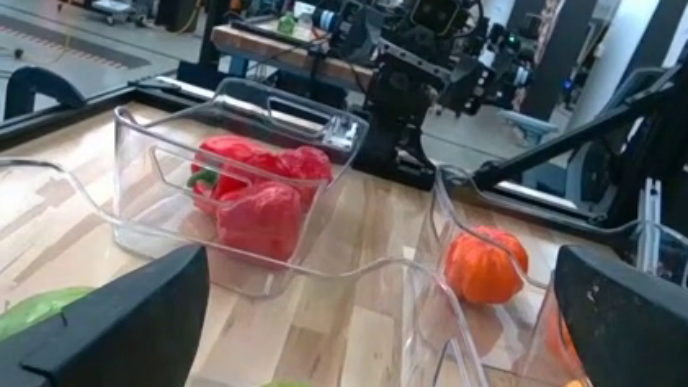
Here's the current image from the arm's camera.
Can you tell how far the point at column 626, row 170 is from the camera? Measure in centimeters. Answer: 73.6 cm.
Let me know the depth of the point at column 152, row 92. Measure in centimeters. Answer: 76.3 cm.
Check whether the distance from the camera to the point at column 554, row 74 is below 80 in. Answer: Nope.
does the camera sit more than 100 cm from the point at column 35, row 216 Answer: Nope.
